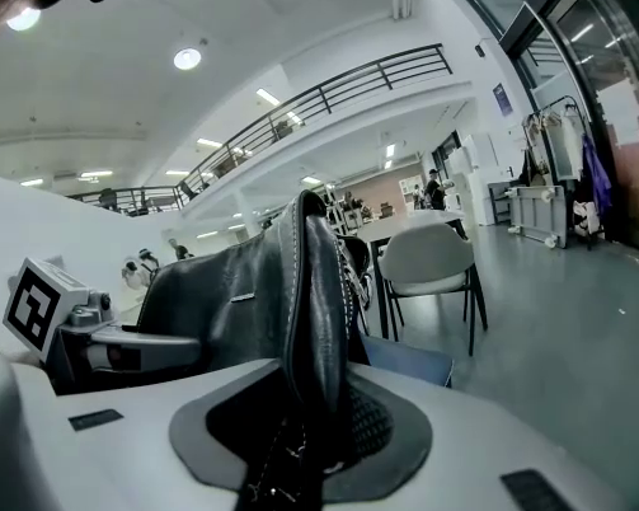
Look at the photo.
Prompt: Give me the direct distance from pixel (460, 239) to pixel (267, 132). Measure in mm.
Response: 4395 mm

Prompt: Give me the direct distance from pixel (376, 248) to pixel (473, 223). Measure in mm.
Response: 3858 mm

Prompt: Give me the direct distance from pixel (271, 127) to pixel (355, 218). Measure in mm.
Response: 2858 mm

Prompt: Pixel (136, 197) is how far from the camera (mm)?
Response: Somewhere near 4081 mm.

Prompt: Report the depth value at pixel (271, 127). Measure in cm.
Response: Close to 391.3 cm.

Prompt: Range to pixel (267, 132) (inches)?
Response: Estimated at 148.8 in.

